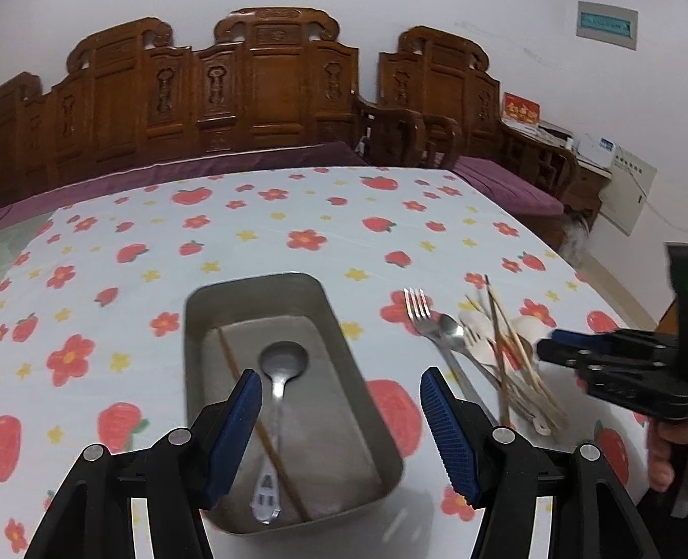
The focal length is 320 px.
Prompt: In this picture, how far from the camera is the flowered tablecloth at (x=240, y=232)?
(1) 44 cm
(2) 13 cm
(3) 29 cm
(4) 19 cm
Response: 1

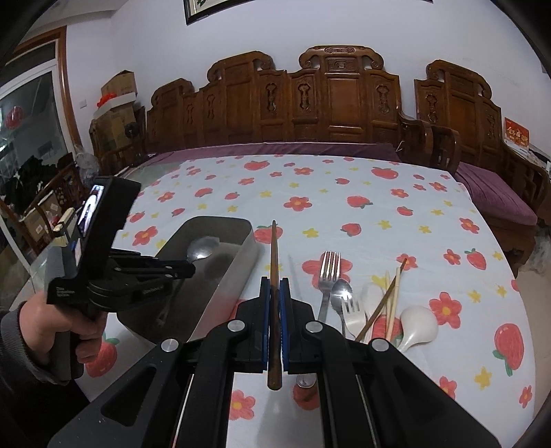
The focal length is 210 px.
Prompt: In this picture, how far from the camera is pixel (x=280, y=141)?
(1) 127 cm
(2) 60 cm
Response: 1

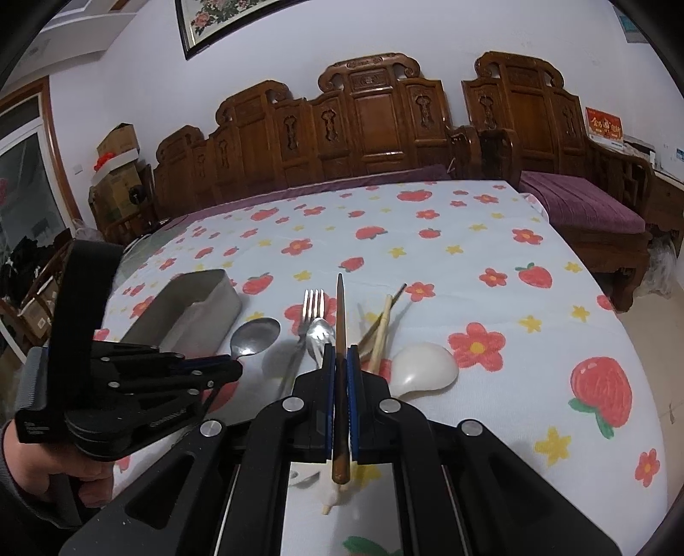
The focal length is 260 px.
Prompt: In this picture, how far from the camera is pixel (x=526, y=398)?
(1) 10 cm
(2) 24 cm
(3) 16 cm
(4) 7 cm
Response: 3

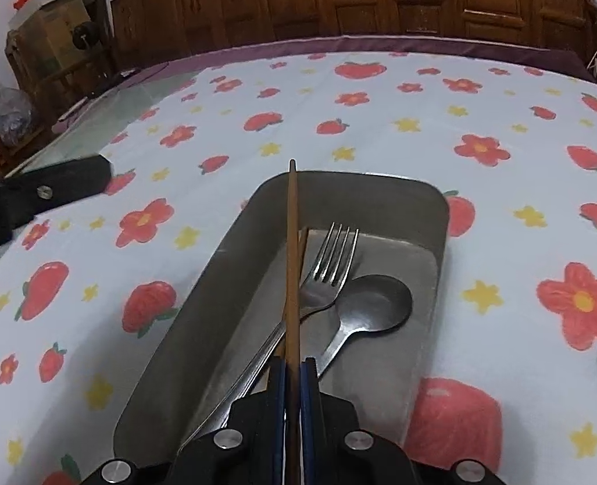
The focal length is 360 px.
Prompt: In this picture, how far from the camera is the steel fork at (x=329, y=256)?
(1) 24 cm
(2) 36 cm
Response: 1

